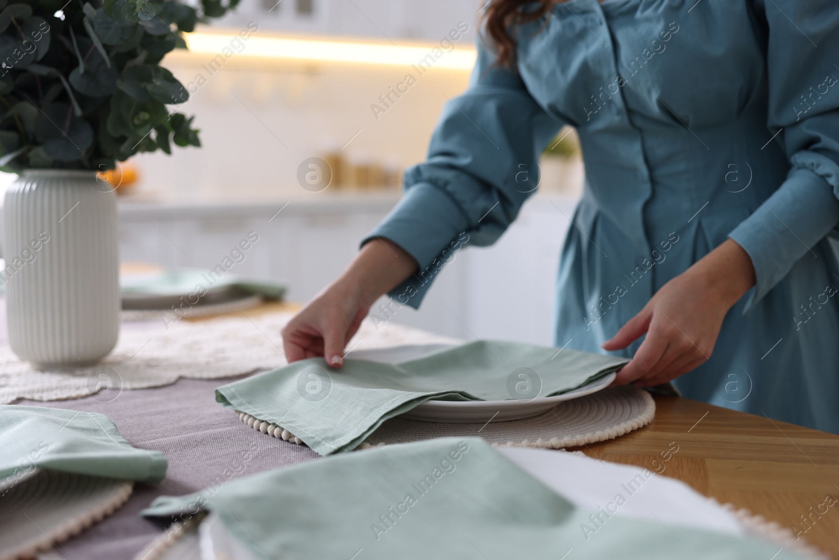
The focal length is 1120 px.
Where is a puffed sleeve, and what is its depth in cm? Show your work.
Pixel: (470, 175)
Endpoints: (397, 300), (520, 79)
Size in pixels = √((520 - 397)² + (300 - 79)²) = 253 px
Actual size ≈ 29.3 cm
Distance = focal length · actual size / size in pixels = 1120 · 29.3 / 253 = 129.7 cm
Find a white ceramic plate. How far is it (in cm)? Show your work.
Pixel: (473, 407)
Endpoints: (347, 357), (604, 387)
Size in pixels = √((604 - 347)² + (387 - 357)²) = 259 px
Actual size ≈ 22.1 cm
Distance = focal length · actual size / size in pixels = 1120 · 22.1 / 259 = 95.6 cm
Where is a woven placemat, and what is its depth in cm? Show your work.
Pixel: (518, 433)
Endpoints: (243, 420), (652, 416)
Size in pixels = √((652 - 243)² + (420 - 416)²) = 409 px
Actual size ≈ 35.0 cm
Distance = focal length · actual size / size in pixels = 1120 · 35.0 / 409 = 95.8 cm
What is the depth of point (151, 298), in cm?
152.1
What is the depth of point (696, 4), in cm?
117.0
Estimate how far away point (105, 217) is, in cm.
118.3
